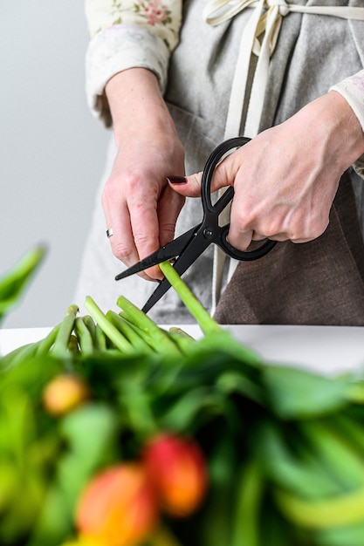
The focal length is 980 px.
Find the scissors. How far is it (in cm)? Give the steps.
Position in the image: (199, 231)
Edges: (145, 311), (248, 139)
Size in pixels = √((248 - 145)² + (311 - 139)²) = 200 px
True size ≈ 17.0 cm
Depth = focal length · true size / size in pixels = 980 · 17.0 / 200 = 83.3 cm
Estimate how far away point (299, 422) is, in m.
0.515
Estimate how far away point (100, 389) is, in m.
0.516
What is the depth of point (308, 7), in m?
0.926
